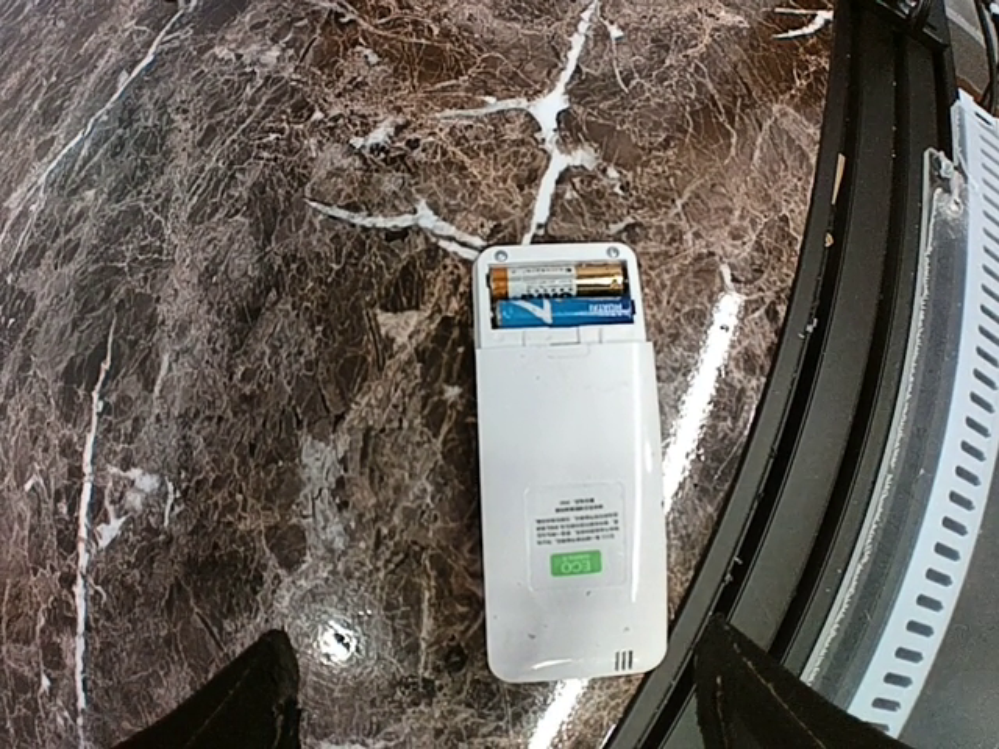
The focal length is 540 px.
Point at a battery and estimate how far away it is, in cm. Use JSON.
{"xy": [515, 312], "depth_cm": 16.2}
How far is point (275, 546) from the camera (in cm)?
16.8
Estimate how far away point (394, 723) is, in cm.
15.6
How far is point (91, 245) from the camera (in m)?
0.19
